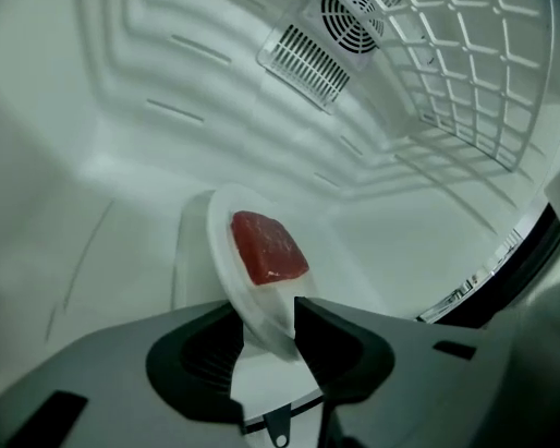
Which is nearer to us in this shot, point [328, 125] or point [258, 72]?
Point [258, 72]

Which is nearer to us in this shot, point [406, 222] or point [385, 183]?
Point [406, 222]

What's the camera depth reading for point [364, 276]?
22.5 centimetres

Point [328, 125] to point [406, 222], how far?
16.4 centimetres

